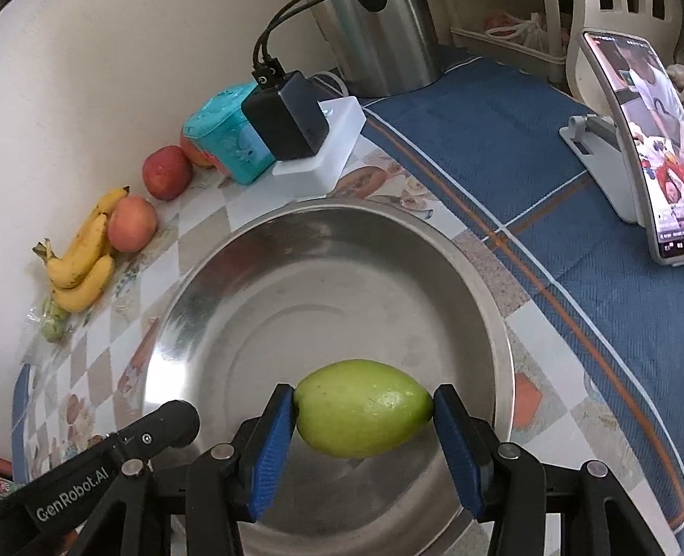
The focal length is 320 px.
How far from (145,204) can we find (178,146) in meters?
0.095

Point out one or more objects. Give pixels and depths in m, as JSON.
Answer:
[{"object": "green oval fruit", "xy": [364, 408], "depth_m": 0.103}]

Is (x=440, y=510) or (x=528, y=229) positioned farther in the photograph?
(x=528, y=229)

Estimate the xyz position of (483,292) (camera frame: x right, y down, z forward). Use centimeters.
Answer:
(6.3, 0.5, 13.1)

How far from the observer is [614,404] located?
10.5 centimetres

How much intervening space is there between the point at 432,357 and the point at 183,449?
0.177 meters

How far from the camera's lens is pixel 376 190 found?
0.236 meters

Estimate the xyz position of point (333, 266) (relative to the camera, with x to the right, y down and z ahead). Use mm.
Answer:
(-6, -8, 210)

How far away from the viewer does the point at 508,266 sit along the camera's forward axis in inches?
6.56

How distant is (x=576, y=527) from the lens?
41mm

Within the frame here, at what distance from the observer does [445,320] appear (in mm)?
156

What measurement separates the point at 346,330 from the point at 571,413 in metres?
0.136

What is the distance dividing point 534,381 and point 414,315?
7.5 cm

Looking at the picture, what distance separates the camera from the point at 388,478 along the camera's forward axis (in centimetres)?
13.4

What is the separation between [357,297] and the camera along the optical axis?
0.194 metres

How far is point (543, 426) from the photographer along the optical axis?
117 mm

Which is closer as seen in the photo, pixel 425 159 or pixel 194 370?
pixel 194 370

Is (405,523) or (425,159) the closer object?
(405,523)
